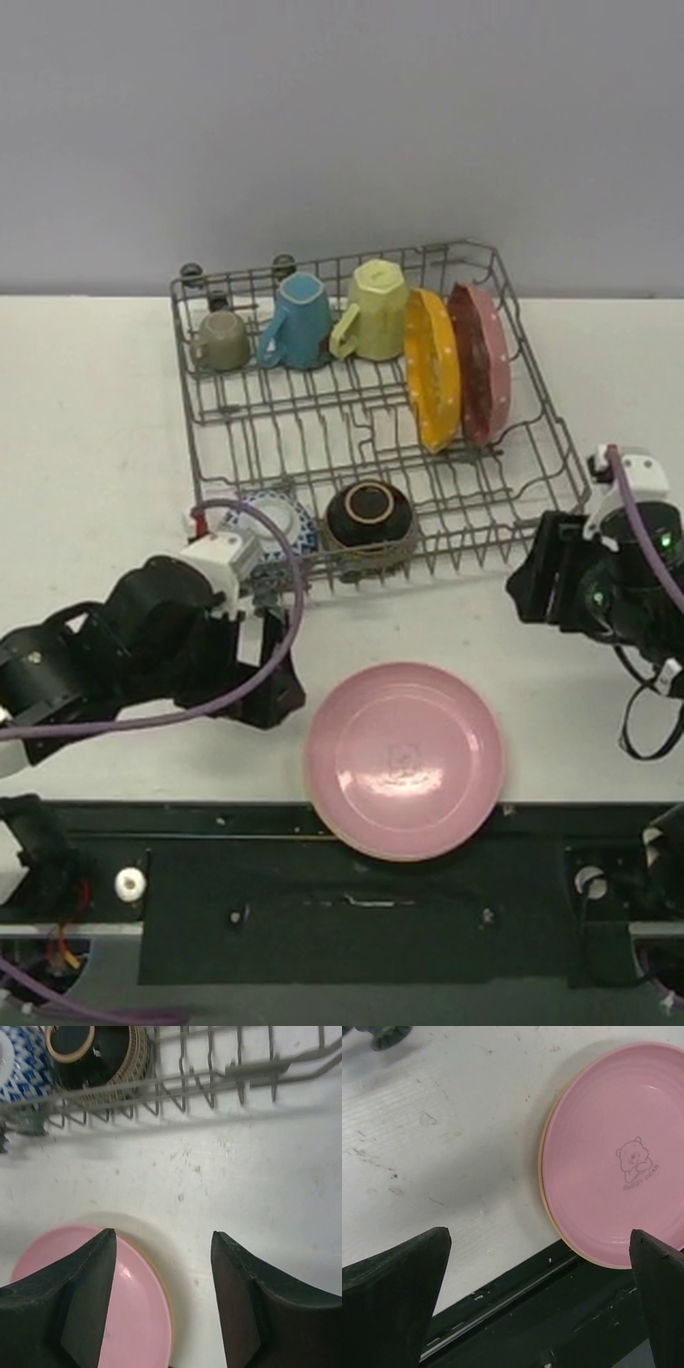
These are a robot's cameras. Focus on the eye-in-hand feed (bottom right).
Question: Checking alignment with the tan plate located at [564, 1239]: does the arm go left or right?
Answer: right

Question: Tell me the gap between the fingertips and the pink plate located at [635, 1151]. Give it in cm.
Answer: 18.6 centimetres

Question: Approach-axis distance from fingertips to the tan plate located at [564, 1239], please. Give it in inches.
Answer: 2.4 inches

